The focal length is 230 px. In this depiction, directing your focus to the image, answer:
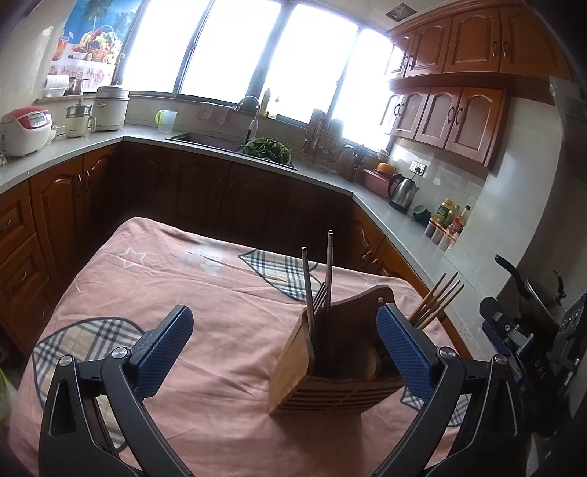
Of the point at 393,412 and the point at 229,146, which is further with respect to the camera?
the point at 229,146

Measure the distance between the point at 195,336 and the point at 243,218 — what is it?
1.054 metres

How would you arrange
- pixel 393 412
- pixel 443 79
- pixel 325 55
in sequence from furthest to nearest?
pixel 325 55
pixel 443 79
pixel 393 412

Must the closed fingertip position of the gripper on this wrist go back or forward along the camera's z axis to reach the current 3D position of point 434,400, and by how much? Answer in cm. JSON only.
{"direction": "back", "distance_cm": 8.9}

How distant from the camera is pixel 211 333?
11.65 inches

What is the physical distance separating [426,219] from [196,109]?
176.9cm

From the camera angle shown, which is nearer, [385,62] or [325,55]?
[385,62]

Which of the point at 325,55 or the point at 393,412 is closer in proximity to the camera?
the point at 393,412

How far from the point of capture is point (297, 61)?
1.442 meters

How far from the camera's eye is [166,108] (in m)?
1.379

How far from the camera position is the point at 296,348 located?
0.199 metres

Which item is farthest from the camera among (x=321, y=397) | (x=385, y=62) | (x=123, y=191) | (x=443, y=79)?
(x=385, y=62)

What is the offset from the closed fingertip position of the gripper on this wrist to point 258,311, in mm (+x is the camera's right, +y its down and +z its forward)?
(-40, 83, 233)

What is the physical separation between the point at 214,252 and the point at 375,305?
0.348 meters

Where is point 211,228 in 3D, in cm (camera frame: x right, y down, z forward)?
(-42.4, -7.6, 130.9)

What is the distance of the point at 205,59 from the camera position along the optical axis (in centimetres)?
136.5

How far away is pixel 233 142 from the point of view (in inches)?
59.07

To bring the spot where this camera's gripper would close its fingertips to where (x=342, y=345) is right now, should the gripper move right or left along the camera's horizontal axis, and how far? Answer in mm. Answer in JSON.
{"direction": "right", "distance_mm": 65}

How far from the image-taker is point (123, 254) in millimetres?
350

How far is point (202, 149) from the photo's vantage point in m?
1.077

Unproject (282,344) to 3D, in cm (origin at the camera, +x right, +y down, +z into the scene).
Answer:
(0.0, 15.6, 31.5)

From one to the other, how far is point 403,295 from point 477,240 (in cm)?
52.2

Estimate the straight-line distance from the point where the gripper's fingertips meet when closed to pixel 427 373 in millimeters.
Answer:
90

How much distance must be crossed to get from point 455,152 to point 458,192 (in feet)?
1.120

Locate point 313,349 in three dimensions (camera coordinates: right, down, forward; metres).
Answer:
(0.026, 0.091, 0.175)

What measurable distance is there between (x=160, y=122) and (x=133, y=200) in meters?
0.560

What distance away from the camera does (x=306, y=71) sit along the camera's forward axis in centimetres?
149.2
